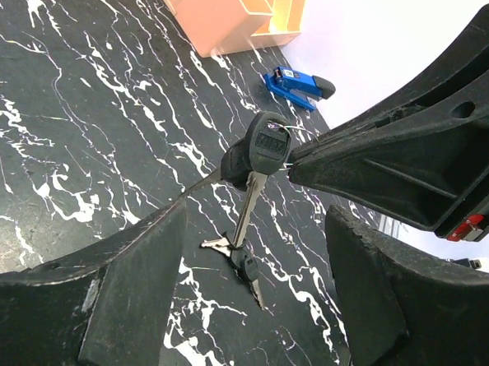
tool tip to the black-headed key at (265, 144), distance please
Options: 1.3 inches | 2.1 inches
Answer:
1.3 inches
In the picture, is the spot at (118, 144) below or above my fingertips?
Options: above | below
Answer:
above
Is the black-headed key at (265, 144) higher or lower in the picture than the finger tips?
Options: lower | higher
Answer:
higher
